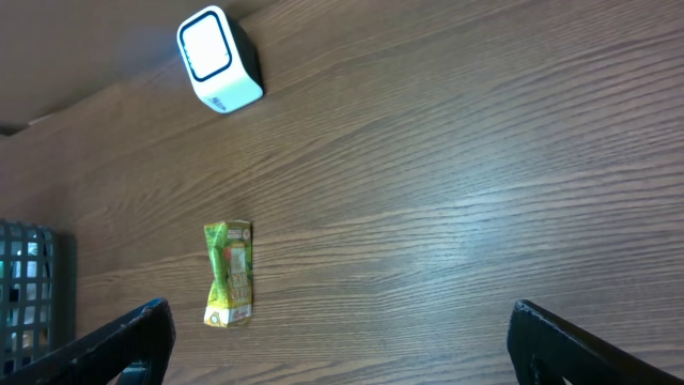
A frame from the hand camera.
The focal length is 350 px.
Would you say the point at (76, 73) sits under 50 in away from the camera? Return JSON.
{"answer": true}
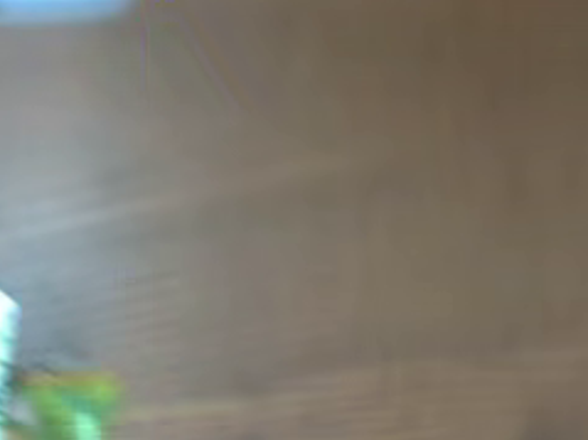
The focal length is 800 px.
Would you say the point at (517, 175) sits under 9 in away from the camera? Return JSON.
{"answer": false}
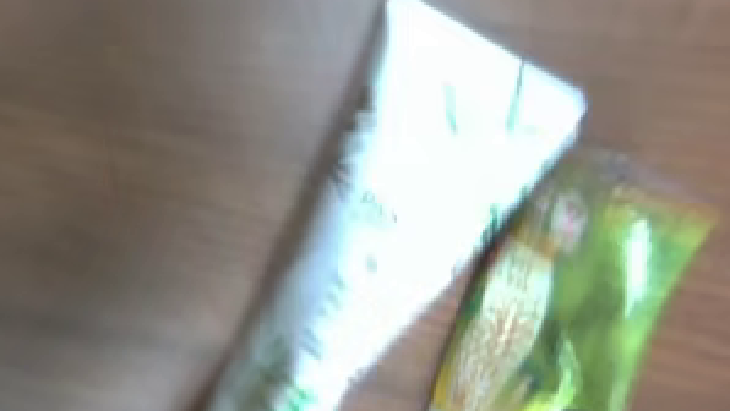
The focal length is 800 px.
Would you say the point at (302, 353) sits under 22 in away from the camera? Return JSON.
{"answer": true}
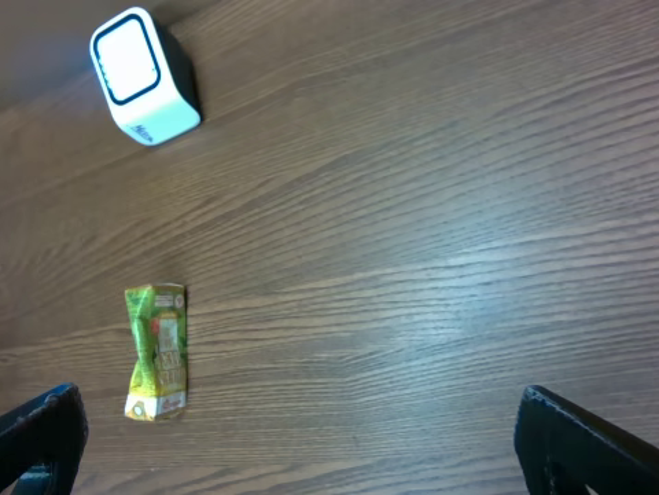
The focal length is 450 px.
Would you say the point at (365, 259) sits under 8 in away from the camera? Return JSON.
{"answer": false}
